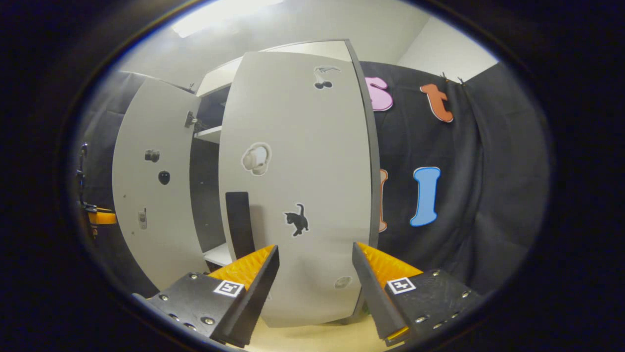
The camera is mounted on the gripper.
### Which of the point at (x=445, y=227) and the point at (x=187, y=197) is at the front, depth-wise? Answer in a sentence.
The closer one is the point at (x=187, y=197).

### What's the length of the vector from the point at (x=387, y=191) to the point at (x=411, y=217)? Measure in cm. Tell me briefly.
Roughly 19.4 centimeters.

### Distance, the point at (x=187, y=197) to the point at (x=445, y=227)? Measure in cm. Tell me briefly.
Around 112.2 centimeters, point to point.

